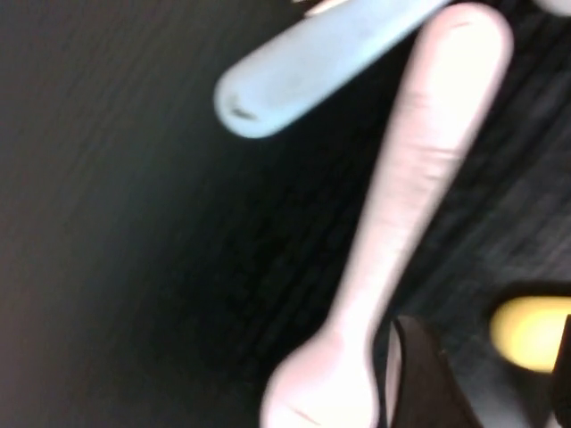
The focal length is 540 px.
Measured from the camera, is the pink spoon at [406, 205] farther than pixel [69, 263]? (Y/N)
N
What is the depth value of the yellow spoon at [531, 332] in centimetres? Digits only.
16.5
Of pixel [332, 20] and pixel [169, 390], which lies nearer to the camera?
pixel [332, 20]
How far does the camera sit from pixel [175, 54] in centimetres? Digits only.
17.8
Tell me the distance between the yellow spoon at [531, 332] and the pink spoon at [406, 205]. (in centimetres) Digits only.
5.3
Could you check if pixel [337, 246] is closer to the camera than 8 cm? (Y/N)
N
